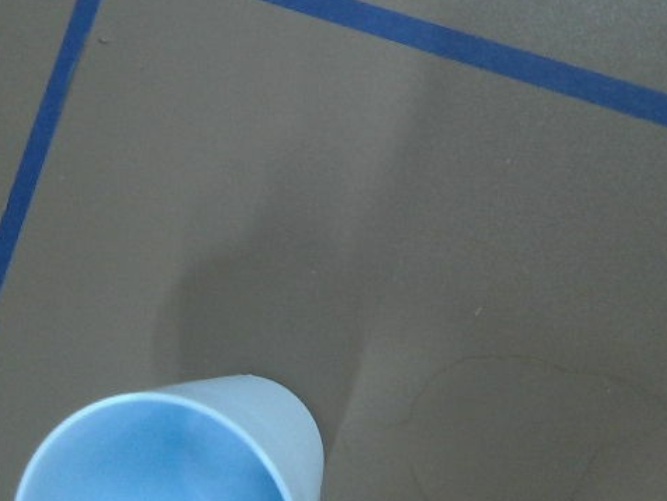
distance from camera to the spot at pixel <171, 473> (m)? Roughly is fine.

0.23m

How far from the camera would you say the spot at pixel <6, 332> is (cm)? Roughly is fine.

26cm

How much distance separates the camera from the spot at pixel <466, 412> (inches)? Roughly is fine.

9in

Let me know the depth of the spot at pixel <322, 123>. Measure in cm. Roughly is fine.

24cm

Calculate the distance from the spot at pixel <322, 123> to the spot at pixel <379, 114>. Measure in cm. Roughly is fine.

2cm

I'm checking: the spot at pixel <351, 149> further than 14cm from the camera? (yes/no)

yes

